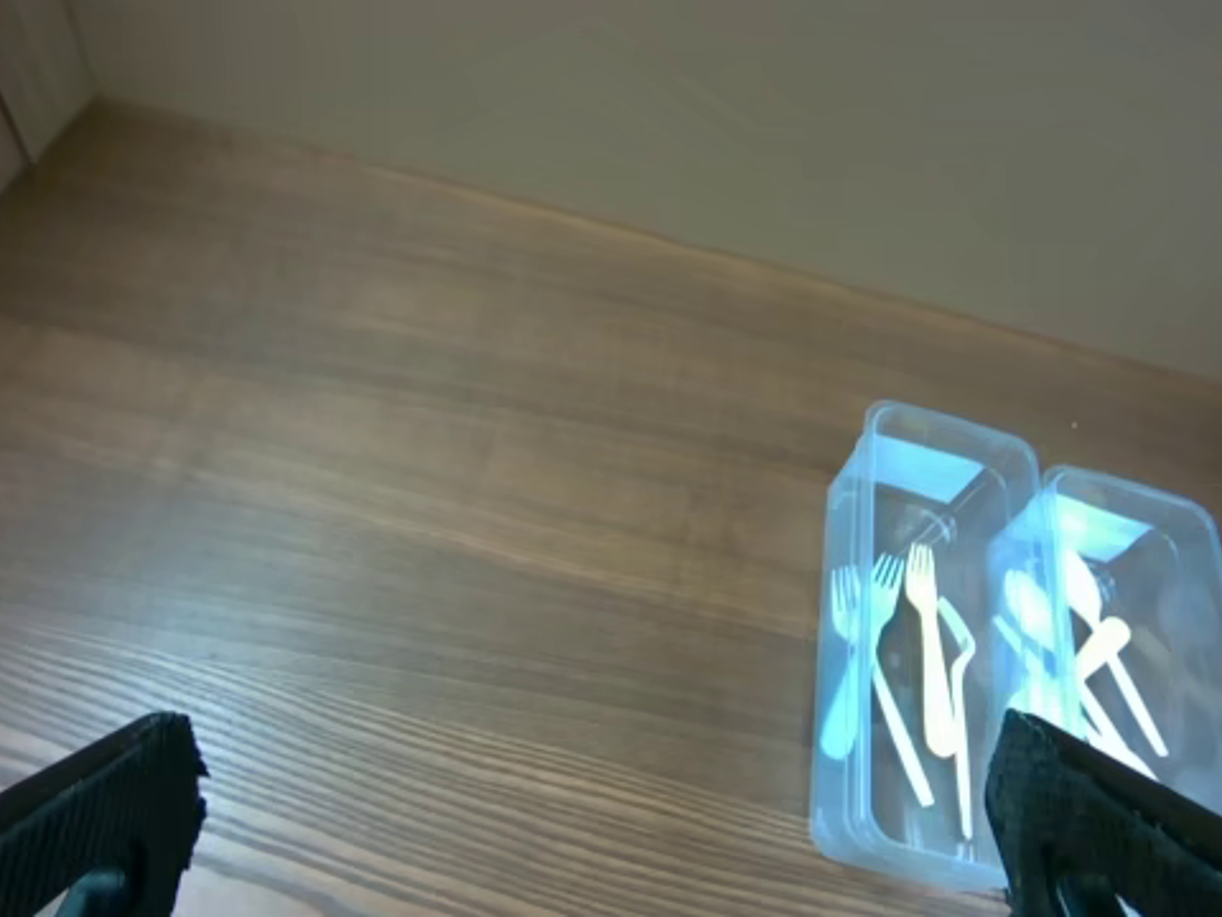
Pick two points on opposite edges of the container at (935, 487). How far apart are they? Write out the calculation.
Physical size: about 16.5 cm
Edges: (822, 640), (1073, 653)
Size in the image = sqrt((1073 - 822)^2 + (653 - 640)^2) = 251 px
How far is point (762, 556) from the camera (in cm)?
63.5
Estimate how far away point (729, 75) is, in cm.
66.5
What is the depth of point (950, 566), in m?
0.66
